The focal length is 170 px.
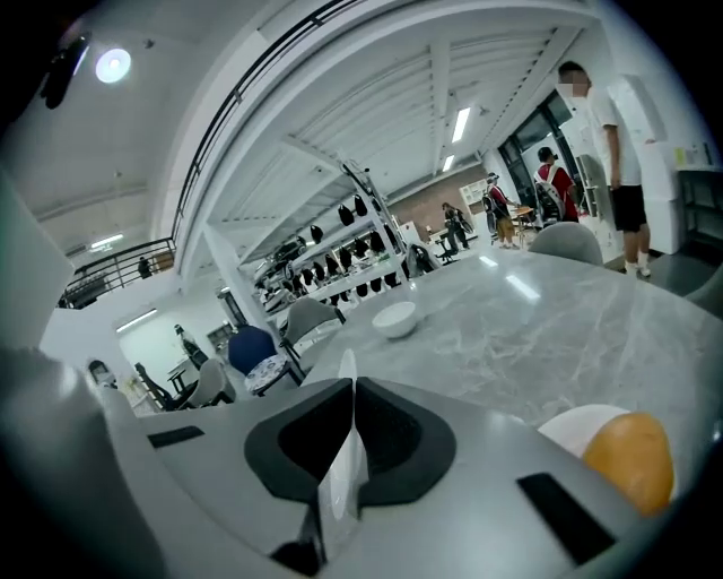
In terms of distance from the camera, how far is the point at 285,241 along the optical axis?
7.484 ft

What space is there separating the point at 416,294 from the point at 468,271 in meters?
0.191

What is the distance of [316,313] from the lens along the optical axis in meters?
1.463

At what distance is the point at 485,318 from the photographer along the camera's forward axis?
26.7cm

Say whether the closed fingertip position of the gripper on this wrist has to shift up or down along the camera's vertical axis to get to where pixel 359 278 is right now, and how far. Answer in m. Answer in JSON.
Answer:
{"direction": "up", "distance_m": 0.190}

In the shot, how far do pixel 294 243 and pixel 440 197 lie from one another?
4.534 m

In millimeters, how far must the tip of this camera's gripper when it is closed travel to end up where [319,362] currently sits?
358

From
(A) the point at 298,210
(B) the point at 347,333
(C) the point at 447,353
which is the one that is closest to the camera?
(C) the point at 447,353

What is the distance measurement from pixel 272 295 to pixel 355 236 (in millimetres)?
1336

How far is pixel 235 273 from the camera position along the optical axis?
2.052 meters

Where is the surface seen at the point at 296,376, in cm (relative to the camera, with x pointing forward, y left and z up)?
(129.8, 49.7, -68.0)

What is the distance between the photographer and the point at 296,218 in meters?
1.662

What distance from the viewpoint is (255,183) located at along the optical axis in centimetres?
205.2

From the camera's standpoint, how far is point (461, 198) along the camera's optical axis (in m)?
4.023

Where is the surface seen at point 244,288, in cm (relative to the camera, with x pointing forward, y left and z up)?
(209.6, 153.2, 7.5)

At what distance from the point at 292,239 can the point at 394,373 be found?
2.427 meters

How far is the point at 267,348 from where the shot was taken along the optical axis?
145.1 centimetres

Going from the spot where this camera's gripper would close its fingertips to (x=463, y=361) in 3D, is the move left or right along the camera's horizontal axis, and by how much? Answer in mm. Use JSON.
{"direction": "right", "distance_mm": 162}

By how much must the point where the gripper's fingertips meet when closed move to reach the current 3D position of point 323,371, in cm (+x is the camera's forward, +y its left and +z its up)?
(26.9, 6.9, -12.7)

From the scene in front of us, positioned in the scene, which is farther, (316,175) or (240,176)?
(316,175)

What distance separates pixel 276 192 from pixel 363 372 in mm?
3352

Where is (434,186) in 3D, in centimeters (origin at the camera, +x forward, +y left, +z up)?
(418.4, -225.5, 313.3)

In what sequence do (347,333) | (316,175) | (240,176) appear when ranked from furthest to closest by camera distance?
(316,175)
(240,176)
(347,333)

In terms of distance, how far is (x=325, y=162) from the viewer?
2182 mm

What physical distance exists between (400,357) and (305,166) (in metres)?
3.106

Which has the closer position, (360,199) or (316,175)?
(360,199)

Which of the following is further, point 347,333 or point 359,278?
point 359,278
